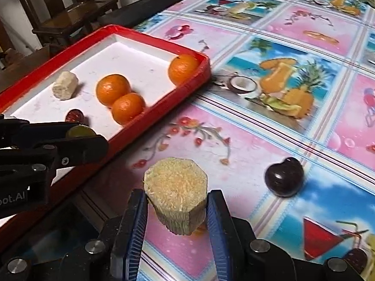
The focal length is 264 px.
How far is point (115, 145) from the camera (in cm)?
21.7
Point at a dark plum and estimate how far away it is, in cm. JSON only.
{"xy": [285, 177], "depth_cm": 17.0}
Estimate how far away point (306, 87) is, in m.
0.254
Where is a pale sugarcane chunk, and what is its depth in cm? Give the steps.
Position in the image: (175, 194)
Edges: (146, 193), (206, 199)
Apparent span = √((206 − 146)² + (199 − 193)²) = 60 px
Actual span ≈ 2.8 cm
Depth = focal length × actual span ÷ apparent span = 264 × 2.8 ÷ 60 = 12.3 cm
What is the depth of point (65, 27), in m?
1.307
